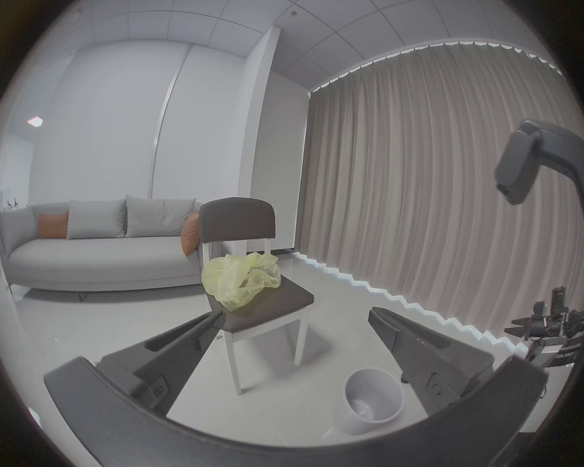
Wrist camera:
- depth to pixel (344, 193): 1.85 metres.
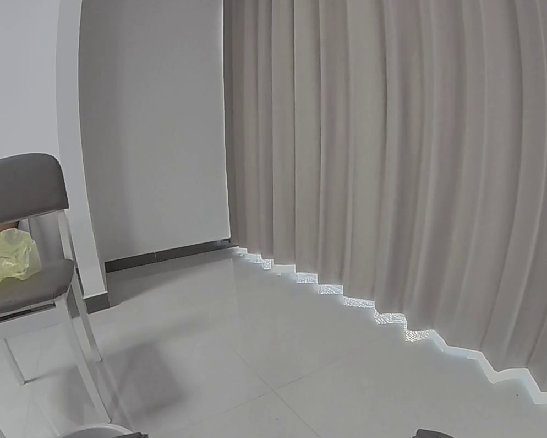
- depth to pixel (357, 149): 1.33 metres.
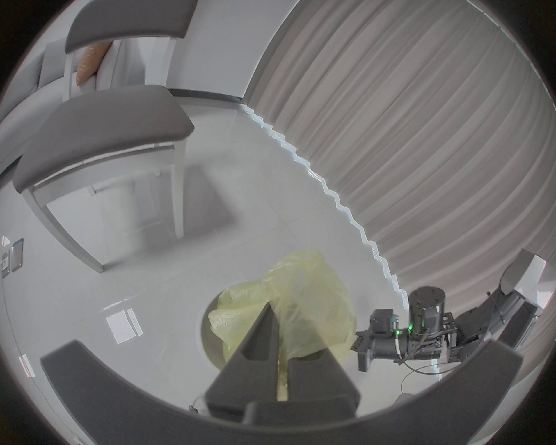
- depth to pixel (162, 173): 0.63 metres.
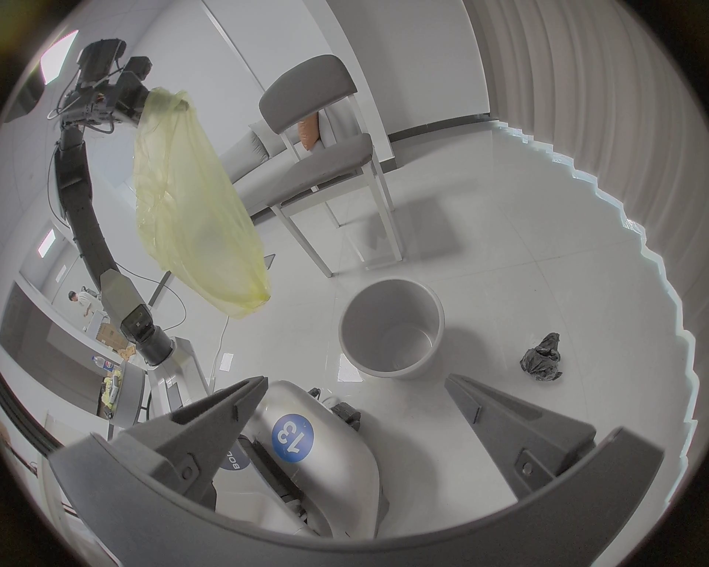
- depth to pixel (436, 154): 1.22 metres.
